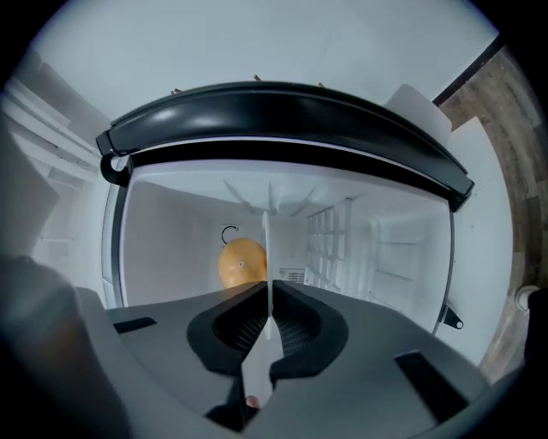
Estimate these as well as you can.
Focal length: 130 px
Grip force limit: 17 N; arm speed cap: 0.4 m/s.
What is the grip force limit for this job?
The grip force limit is 17 N.
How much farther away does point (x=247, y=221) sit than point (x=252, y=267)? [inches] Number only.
6.5
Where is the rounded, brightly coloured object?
It is inside the open white compartment, behind the gripper.
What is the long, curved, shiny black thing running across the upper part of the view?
The black front edge of the compartment
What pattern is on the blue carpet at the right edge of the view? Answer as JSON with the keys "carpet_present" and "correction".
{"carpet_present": false, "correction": "The floor at the right is brownish wood-look planks, not blue carpet."}
